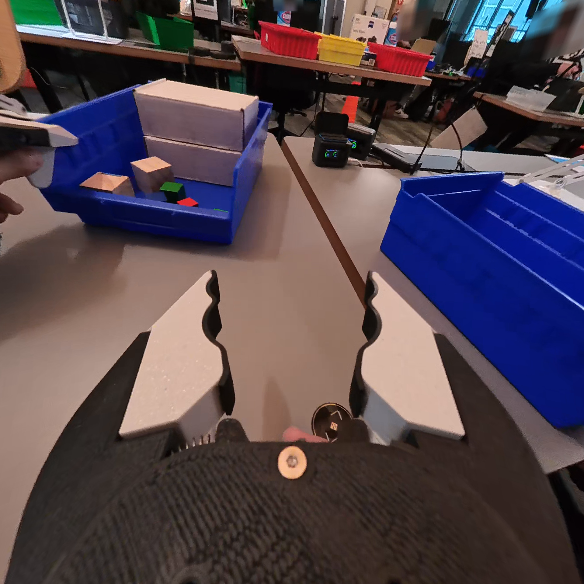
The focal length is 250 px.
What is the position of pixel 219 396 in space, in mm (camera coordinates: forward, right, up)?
(71, -21, -30)

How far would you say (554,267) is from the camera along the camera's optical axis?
1.089 ft

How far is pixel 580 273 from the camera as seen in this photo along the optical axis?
0.31 m

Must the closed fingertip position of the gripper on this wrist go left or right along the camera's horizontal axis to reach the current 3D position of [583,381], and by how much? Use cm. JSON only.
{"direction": "right", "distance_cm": 22.8}

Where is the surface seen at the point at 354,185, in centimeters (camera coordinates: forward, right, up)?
(50.5, 12.9, 21.8)

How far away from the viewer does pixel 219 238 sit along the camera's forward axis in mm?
298

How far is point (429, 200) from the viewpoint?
268 mm

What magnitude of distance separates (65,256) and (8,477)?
208 millimetres

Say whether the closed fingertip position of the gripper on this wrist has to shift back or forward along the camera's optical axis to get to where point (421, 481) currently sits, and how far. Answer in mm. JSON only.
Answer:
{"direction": "back", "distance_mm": 106}

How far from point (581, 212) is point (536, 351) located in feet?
0.76

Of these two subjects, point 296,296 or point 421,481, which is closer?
point 421,481

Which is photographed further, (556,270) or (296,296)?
(556,270)

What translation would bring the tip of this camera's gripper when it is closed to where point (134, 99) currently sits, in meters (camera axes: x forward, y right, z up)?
(0.190, -0.220, 0.255)

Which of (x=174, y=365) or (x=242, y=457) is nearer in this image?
(x=242, y=457)

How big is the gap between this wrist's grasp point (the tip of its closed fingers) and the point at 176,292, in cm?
16.2

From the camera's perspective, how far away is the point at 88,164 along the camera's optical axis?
11.95 inches

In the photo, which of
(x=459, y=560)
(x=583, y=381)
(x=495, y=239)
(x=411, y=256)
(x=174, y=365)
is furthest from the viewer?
(x=495, y=239)

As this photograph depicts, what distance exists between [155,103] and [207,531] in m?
0.46

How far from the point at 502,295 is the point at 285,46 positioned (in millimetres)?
1813

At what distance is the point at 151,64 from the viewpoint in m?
1.30

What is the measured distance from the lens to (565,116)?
2088 millimetres

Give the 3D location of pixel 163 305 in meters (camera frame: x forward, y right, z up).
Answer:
(0.246, -0.129, -0.014)

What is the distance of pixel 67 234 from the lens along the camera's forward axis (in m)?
0.29

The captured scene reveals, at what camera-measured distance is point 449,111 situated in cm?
401.4

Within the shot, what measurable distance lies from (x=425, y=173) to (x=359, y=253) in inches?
16.60

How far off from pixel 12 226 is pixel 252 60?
1.66 metres

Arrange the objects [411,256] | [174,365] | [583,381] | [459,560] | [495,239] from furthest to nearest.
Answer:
[495,239] > [411,256] > [583,381] > [174,365] > [459,560]
